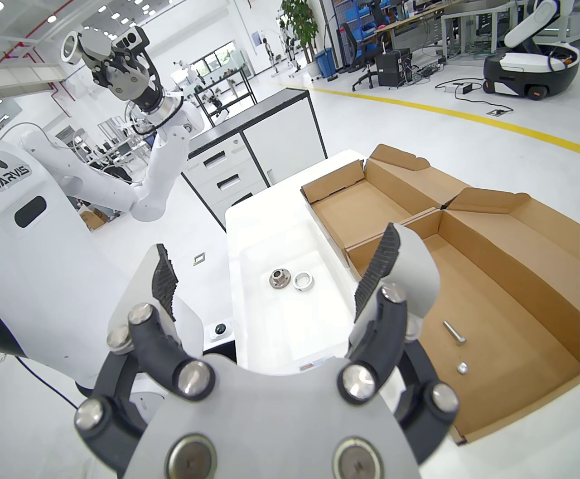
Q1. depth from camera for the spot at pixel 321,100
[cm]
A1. 393.6

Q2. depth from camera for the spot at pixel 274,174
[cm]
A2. 119.4

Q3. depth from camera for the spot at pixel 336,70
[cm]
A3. 460.2

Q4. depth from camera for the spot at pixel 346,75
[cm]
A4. 434.9

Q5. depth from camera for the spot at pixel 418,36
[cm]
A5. 299.6

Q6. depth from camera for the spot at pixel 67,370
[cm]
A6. 36.9

